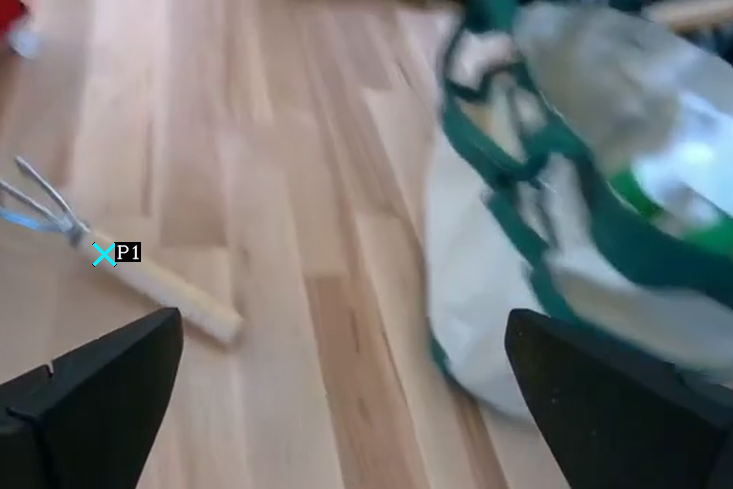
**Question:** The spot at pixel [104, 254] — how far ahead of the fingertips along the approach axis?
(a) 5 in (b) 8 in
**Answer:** a

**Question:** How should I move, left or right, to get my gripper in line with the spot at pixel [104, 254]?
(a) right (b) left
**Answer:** b

